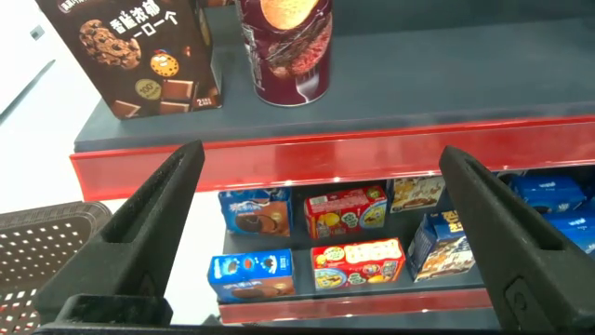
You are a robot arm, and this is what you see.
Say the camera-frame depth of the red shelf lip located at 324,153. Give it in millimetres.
around 237 millimetres
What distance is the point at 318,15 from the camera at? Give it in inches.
around 8.0 inches
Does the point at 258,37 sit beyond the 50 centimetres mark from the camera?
no
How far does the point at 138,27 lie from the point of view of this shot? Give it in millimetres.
around 198 millimetres
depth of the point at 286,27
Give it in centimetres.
around 20.2 centimetres
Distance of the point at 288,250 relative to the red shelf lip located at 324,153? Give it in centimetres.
around 31.5 centimetres
